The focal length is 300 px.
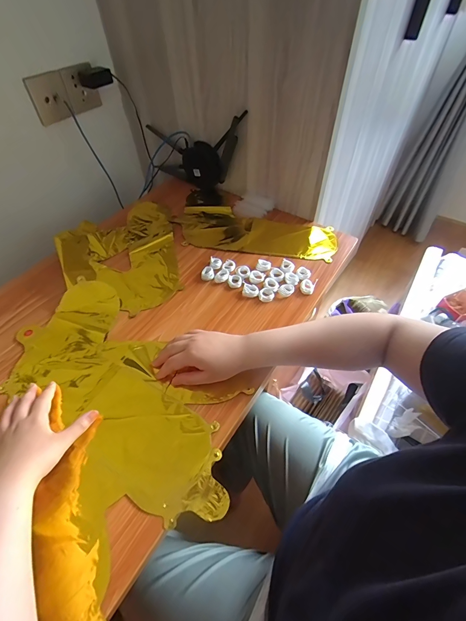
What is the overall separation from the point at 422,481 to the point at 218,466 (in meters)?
0.867

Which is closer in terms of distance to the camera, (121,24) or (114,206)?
(121,24)

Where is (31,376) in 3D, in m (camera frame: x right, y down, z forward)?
(-0.331, 0.109, 0.490)

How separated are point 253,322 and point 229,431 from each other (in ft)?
0.671

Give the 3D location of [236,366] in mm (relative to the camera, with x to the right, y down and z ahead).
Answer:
(6, 85, 452)

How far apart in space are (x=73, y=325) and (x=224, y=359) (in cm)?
30.3

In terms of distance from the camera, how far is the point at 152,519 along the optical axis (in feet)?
1.203

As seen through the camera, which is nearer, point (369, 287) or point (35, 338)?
point (35, 338)

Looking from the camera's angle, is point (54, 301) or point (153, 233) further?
point (153, 233)

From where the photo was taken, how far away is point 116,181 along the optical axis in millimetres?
1008

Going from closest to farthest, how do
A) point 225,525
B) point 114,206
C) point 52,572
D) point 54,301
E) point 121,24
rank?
1. point 52,572
2. point 54,301
3. point 121,24
4. point 225,525
5. point 114,206

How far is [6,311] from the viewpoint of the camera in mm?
576

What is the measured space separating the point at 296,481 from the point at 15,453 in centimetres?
47.5

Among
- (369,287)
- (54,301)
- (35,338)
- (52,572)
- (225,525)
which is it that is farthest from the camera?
(369,287)

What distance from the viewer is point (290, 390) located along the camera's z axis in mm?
894

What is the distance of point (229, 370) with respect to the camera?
0.452 meters

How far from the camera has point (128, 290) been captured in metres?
0.598

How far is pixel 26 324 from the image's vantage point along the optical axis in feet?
1.825

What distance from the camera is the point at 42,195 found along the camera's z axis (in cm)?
95.4

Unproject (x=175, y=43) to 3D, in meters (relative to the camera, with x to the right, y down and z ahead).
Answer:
(-0.121, -0.561, 0.626)

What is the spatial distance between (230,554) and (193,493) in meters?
0.283

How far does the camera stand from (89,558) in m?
0.347

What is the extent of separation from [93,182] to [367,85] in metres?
0.837
